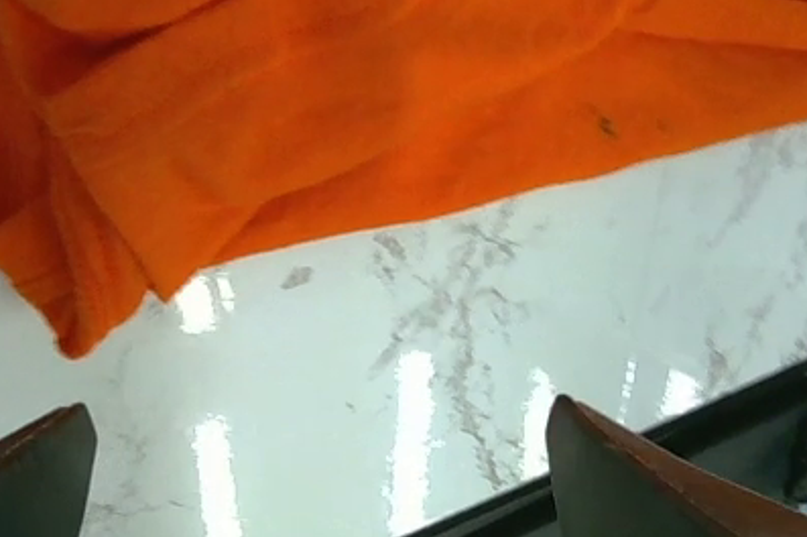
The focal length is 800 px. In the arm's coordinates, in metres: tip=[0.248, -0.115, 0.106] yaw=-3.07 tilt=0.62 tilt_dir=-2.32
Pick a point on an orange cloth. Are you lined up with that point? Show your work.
Orange cloth: at (234, 41)
Spot straight below the gripper: (181, 271)
Gap right in the image ≈ 0.019 m
Gap up in the image ≈ 0.058 m
Image right, in the arm's axes = (cos(yaw), sin(yaw)) = (cos(-3.07), sin(-3.07)) = (-0.997, -0.072)
Image up, in the arm's axes = (-sin(yaw), cos(yaw)) = (0.072, -0.997)
Move = gap right · image right + gap up · image up = 0.019 · (-0.997, -0.072) + 0.058 · (0.072, -0.997) = (-0.015, -0.059) m
Target = tip + move = (0.248, -0.115) + (-0.015, -0.059) = (0.233, -0.174) m
Length of the move = √((-0.015)² + (-0.059)²) = 0.061 m
Lined up (within 0.02 m)? 0.061 ≥ 0.02, so no
